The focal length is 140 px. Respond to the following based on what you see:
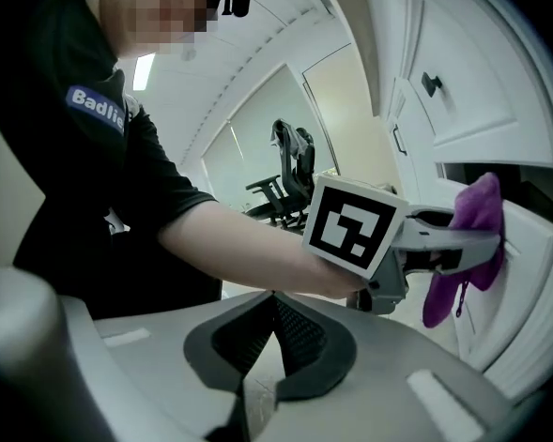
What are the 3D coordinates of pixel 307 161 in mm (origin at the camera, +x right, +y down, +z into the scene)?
(336, -649, 1479)

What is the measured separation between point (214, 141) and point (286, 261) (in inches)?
158.40

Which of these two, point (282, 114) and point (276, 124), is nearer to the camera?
point (276, 124)

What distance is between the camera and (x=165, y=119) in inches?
88.53

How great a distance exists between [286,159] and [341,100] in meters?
0.788

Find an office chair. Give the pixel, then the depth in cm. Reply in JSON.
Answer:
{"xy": [285, 177], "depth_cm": 115.3}

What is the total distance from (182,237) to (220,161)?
367.2 centimetres

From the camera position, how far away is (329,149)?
5.817 feet

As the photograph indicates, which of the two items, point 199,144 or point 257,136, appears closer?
point 257,136

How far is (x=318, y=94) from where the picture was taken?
1141mm

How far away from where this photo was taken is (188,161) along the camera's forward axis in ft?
13.415

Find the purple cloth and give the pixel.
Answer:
(479,205)

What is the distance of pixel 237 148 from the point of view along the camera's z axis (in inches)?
110.52

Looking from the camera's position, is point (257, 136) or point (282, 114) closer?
point (282, 114)

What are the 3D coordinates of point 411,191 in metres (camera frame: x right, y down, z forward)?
(0.598, -0.133, 0.482)

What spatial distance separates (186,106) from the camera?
221.9 centimetres

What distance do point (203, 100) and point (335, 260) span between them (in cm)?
370.9

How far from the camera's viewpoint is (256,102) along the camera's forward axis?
2.192 m

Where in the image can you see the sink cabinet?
[515,258]

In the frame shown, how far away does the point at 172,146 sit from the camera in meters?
3.213
